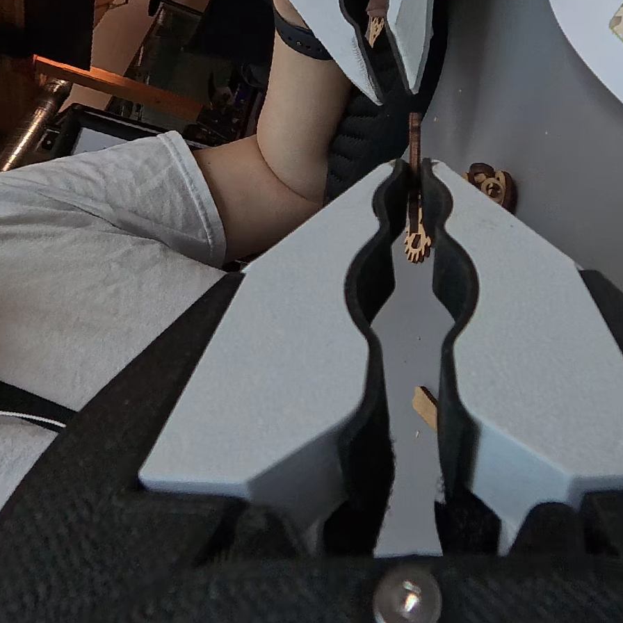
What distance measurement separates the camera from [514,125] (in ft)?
0.633

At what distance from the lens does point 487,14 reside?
0.783 ft

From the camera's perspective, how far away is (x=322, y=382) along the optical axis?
0.262 feet

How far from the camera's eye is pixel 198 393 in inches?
3.22

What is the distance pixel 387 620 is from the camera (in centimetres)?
5.6

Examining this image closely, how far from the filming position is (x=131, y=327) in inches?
15.74

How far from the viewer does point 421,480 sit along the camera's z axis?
21.3 centimetres
